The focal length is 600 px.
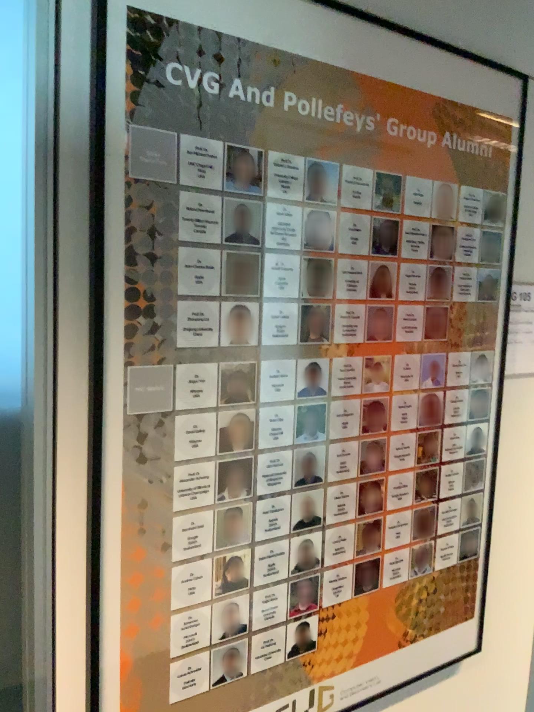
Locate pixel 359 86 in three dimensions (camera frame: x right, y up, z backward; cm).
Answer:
(16, 45, -103)

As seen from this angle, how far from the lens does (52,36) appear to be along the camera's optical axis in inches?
30.7

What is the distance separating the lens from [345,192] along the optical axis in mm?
1039

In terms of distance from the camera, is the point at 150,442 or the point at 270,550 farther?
the point at 270,550

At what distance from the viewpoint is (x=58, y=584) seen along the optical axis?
0.86m

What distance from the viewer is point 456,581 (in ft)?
4.35

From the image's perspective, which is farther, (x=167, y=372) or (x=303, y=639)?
(x=303, y=639)

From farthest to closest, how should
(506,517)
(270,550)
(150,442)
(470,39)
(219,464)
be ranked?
1. (506,517)
2. (470,39)
3. (270,550)
4. (219,464)
5. (150,442)

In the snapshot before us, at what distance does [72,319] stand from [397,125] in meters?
0.68

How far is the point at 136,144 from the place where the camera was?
0.83 meters

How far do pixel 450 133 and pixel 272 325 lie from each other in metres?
0.55

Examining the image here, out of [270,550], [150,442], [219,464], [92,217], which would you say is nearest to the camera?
[92,217]

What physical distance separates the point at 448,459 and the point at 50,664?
0.84m

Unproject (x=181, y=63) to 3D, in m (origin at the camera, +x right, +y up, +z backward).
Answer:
(-0.12, 0.41, -0.85)

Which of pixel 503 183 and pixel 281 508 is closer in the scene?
pixel 281 508

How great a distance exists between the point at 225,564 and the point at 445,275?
70cm

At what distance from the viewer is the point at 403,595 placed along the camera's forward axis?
4.05 feet

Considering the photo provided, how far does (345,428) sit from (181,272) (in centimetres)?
43

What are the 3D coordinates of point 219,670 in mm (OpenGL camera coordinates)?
(-78, -542, -1003)

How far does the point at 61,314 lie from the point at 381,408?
0.62 metres

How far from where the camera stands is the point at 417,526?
1233 millimetres

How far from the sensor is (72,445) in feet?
2.80

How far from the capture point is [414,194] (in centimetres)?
113
